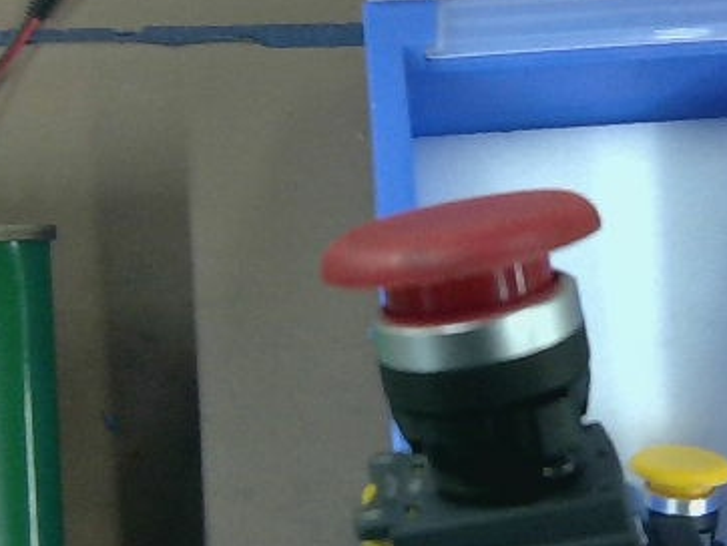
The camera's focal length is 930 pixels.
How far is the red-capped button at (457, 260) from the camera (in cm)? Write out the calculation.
True size ≈ 3.8 cm
Edge pixels: (337, 284), (589, 234)
Size in the image = √((589 - 337)² + (284 - 234)²) = 257 px
Depth = focal length × true size / size in the image = 930 × 3.8 / 257 = 13.8 cm
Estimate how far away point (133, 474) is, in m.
0.385
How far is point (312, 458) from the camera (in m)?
0.391
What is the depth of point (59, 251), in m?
0.383
